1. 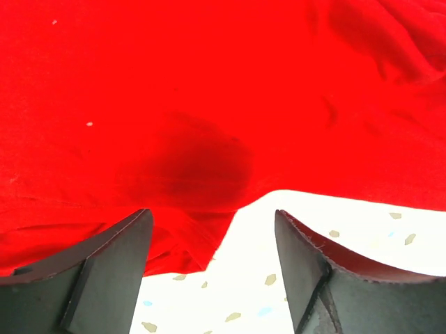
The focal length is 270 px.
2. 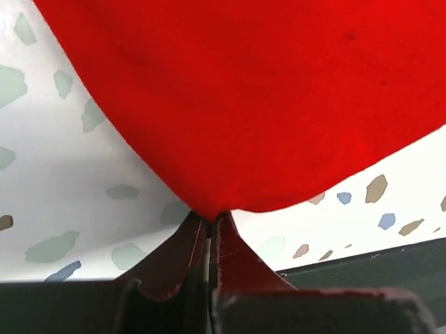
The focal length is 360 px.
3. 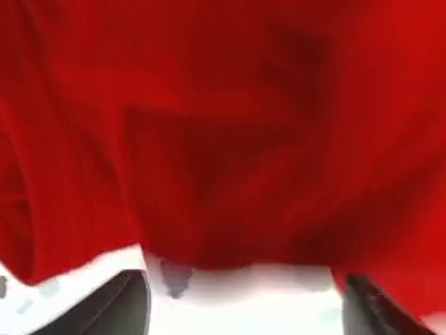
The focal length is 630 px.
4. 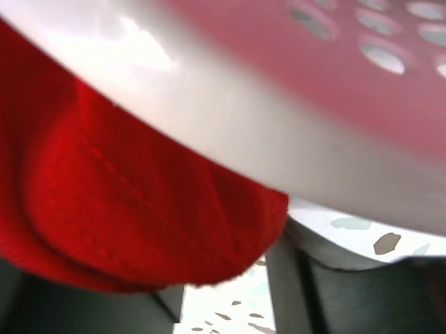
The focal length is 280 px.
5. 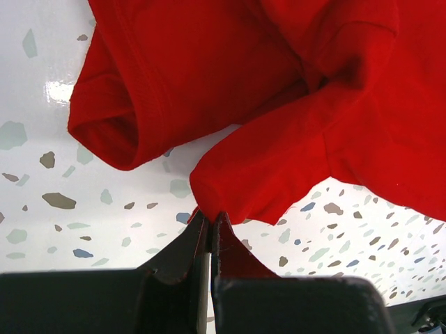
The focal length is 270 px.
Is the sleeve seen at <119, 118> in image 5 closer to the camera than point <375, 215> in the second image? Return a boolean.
true
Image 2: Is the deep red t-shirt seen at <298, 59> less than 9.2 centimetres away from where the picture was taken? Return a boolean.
false
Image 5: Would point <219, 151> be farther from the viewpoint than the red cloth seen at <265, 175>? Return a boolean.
false
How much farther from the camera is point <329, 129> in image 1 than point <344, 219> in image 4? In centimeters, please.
6.0
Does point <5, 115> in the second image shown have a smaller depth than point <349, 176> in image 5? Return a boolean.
true
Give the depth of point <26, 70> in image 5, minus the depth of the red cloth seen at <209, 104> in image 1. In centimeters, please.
-5.3
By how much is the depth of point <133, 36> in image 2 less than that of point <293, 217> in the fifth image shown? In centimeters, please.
16.8
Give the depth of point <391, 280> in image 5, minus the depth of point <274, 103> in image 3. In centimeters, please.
20.2
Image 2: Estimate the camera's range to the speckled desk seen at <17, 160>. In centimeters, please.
11.4
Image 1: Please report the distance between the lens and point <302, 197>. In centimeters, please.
23.4
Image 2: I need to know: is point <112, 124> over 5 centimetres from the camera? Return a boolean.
true
